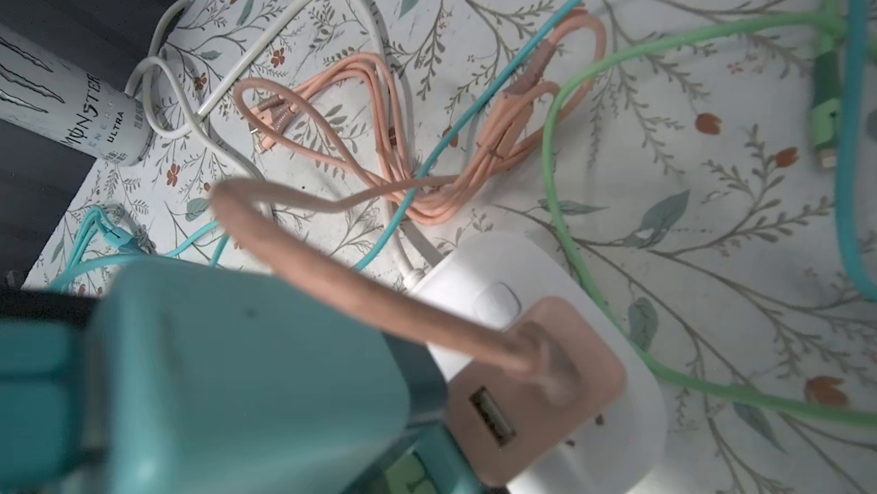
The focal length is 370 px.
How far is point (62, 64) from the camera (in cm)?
27.2
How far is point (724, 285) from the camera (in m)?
0.133
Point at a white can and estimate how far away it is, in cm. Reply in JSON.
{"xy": [48, 86], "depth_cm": 26.2}
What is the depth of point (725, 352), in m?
0.130
